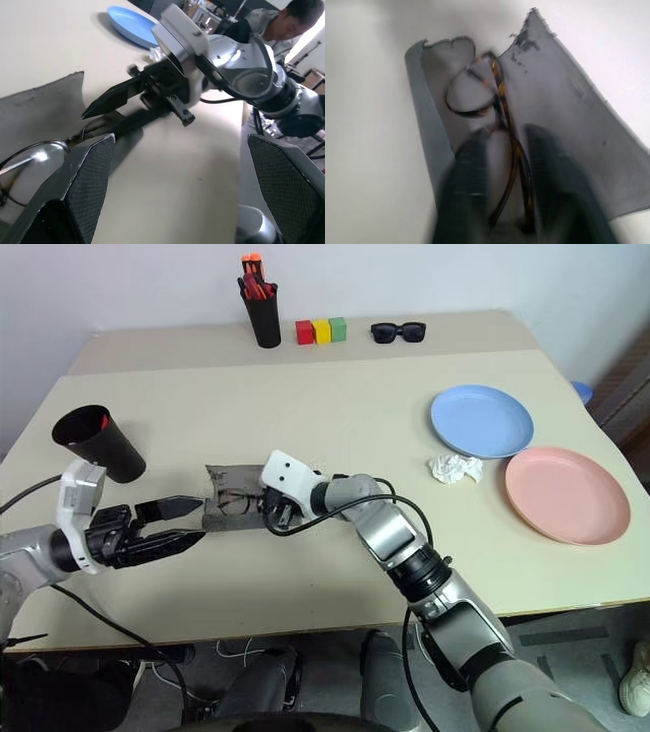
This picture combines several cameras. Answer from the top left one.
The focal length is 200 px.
From the camera, the person at column 277, row 23 is more distant than the spot at column 183, row 121 by 87.2 cm.
From the camera, the spot at column 141, row 145 is more distant than the spot at column 45, row 139 by 7.2 cm.
From the camera, the spot at column 192, row 61 is more distant than the spot at column 288, row 220 by 9.6 cm.
The spot at column 234, row 49 is at a depth of 24.2 cm.
From the person at column 277, row 23 to the spot at column 302, row 153 it is 126.3 cm.
